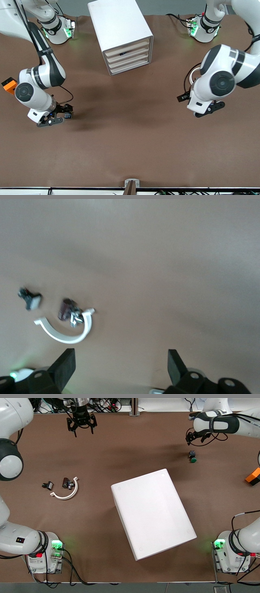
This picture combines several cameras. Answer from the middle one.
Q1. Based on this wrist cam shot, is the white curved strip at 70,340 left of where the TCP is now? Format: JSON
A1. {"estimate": true}

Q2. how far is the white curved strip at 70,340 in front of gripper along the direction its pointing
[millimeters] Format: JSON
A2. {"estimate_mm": 311}

